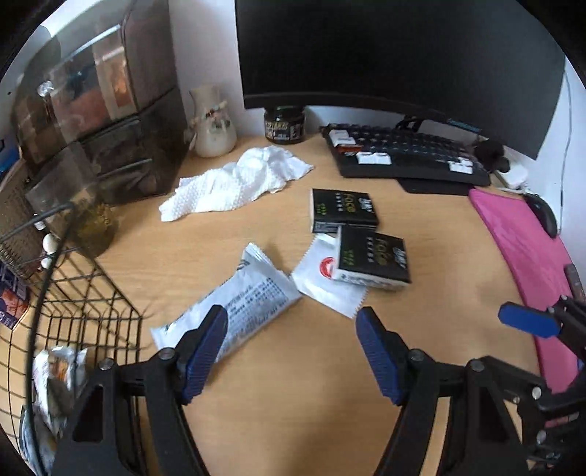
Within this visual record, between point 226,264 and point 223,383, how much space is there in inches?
4.02

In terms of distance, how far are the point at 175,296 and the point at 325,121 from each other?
0.35 meters

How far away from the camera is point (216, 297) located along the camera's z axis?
0.463 feet

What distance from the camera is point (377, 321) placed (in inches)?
3.87

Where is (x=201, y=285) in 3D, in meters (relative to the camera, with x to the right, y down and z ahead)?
(-0.076, 0.032, 0.181)

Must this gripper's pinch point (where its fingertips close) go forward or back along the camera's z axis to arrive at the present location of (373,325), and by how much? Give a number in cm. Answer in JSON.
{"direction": "back", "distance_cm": 3.5}

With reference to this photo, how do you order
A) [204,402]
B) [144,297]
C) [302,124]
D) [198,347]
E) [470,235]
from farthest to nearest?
[302,124], [470,235], [144,297], [204,402], [198,347]

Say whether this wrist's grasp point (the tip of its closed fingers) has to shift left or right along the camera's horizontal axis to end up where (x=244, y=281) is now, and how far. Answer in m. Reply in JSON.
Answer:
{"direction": "left", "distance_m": 0.031}

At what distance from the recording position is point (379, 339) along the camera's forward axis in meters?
0.09

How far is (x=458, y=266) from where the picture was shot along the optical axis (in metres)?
0.19

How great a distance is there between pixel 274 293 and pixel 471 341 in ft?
0.60

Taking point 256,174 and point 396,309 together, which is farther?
point 256,174

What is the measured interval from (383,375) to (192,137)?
35.0 centimetres

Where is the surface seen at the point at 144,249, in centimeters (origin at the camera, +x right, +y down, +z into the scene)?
(-15.5, 0.1, 20.5)

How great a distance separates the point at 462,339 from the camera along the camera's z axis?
0.14 metres

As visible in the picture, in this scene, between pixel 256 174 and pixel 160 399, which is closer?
pixel 160 399

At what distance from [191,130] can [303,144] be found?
17.4 centimetres

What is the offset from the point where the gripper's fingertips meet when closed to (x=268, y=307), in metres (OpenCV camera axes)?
(-0.015, 0.005, 0.018)

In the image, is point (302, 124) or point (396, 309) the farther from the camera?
point (302, 124)

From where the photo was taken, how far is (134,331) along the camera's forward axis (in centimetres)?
15.1

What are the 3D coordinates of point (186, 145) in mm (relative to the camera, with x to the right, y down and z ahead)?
(-172, -171, 315)

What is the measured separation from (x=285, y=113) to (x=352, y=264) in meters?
0.25

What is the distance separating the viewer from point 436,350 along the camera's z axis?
14.2 cm

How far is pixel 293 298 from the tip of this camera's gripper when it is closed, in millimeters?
33

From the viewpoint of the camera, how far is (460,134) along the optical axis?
0.34 meters

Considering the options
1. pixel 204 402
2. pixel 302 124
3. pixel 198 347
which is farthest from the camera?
pixel 302 124

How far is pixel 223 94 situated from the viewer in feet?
0.93
